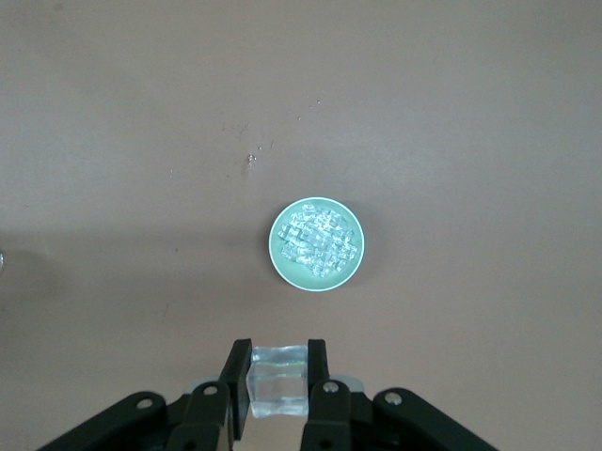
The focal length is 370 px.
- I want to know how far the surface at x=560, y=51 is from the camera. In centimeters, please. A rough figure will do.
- 53 cm
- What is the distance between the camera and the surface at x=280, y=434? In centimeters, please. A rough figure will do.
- 60 cm
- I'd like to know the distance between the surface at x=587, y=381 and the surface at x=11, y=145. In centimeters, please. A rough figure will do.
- 99 cm
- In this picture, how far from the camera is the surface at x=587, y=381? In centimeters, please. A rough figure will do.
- 58 cm
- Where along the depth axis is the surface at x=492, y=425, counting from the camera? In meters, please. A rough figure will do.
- 0.59 m
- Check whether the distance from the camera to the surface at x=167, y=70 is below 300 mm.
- No
